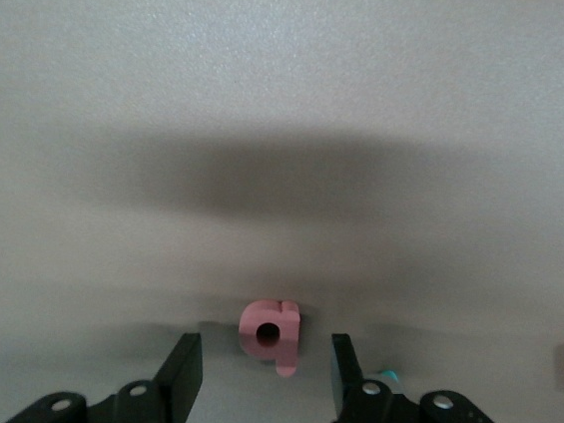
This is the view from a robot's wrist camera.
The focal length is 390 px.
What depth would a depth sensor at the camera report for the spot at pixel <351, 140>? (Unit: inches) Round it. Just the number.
6
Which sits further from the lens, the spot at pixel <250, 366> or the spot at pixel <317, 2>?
spot at pixel <250, 366>
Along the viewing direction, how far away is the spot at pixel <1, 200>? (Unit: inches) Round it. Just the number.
6
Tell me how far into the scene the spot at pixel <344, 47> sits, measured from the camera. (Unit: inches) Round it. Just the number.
5
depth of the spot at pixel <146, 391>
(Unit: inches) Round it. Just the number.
5
